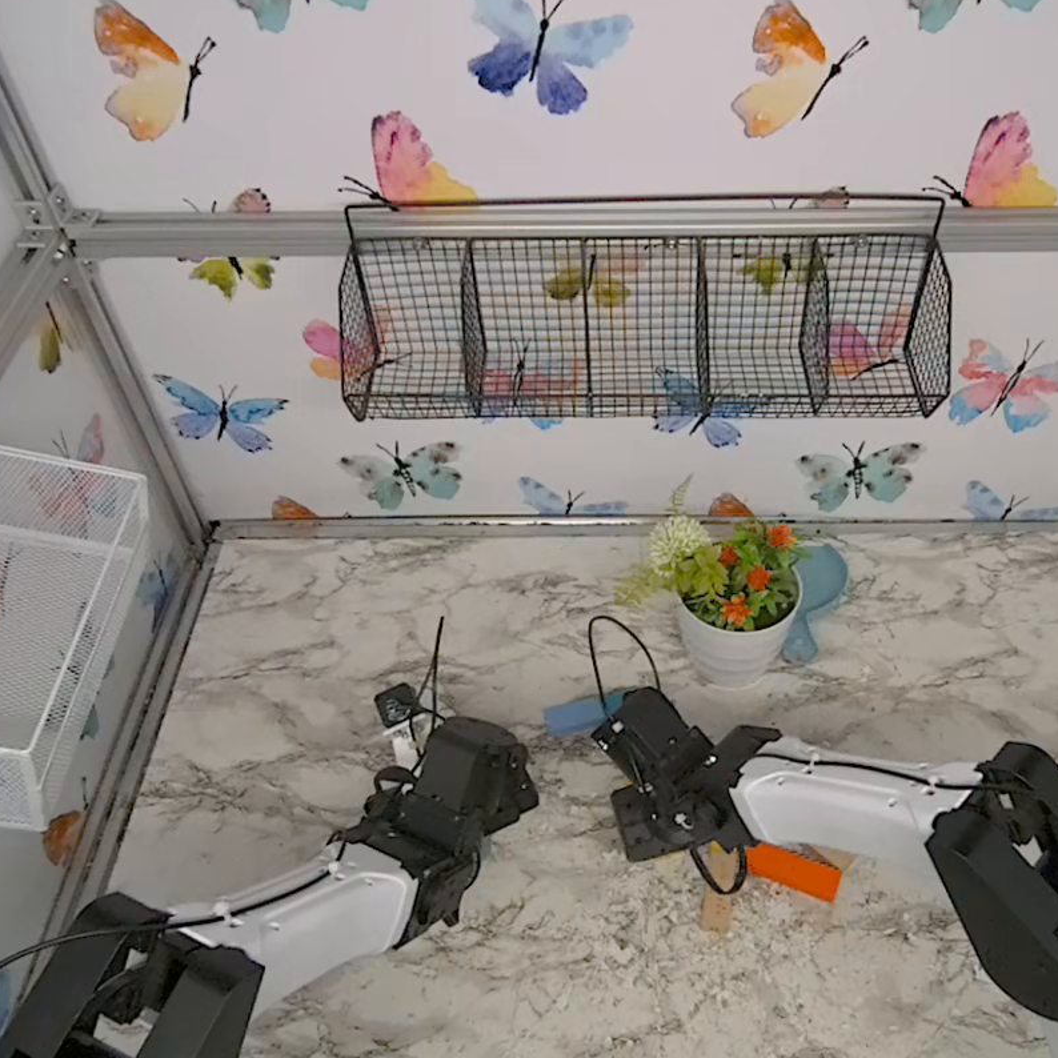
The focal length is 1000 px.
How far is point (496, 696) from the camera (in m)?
1.082
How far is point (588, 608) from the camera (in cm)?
117.0
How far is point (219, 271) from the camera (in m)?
1.008
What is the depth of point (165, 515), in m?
1.205
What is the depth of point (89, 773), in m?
1.066
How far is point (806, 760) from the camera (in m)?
0.661
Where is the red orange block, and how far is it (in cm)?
(822, 881), 93.8 cm
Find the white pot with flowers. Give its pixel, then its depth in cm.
(740, 588), 99.3 cm
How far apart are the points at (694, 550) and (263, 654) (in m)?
0.502
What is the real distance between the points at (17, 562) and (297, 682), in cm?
28.9
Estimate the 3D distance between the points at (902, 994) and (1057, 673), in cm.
42.1
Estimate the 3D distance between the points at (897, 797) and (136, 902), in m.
0.414
